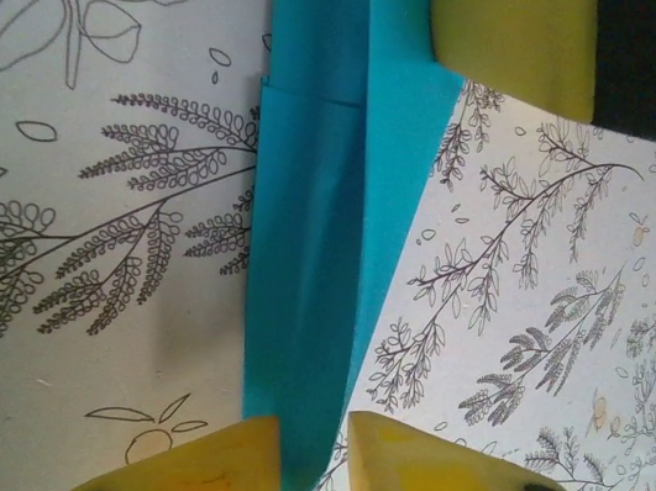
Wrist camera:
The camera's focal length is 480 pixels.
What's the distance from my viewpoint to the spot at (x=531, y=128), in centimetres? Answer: 15.4 cm.
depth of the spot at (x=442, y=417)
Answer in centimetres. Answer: 13.7 cm.
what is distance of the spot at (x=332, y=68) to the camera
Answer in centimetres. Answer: 9.5 cm.
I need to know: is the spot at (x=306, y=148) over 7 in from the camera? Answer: No.
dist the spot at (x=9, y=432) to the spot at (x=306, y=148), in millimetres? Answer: 71 mm.
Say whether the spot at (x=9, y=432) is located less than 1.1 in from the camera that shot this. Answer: No.
